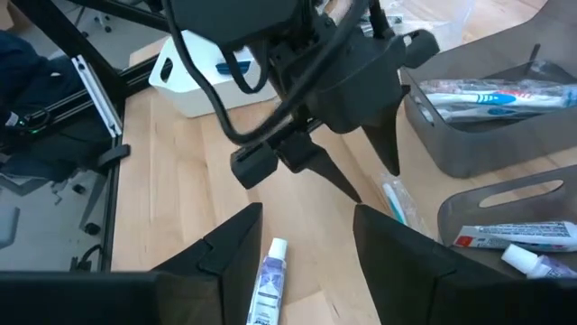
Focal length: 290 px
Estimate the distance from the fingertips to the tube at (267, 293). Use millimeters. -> Roughly 198mm.
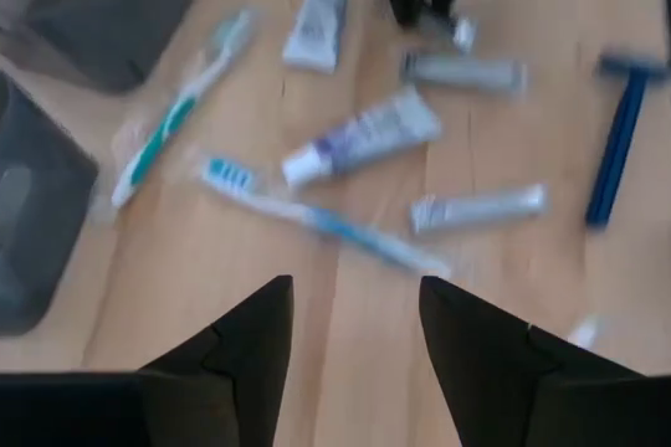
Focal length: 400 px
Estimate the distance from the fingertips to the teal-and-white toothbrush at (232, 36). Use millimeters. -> Roughly 236mm.
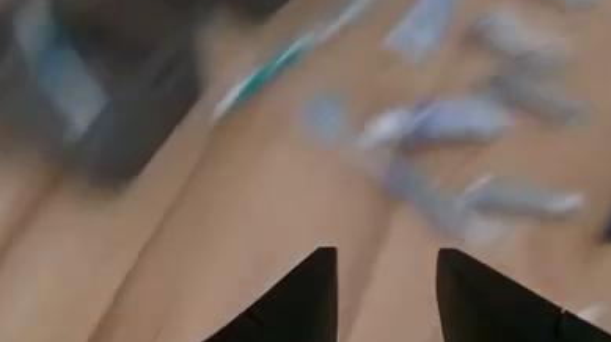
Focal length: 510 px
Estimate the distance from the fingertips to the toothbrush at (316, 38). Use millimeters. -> Roughly 329mm.
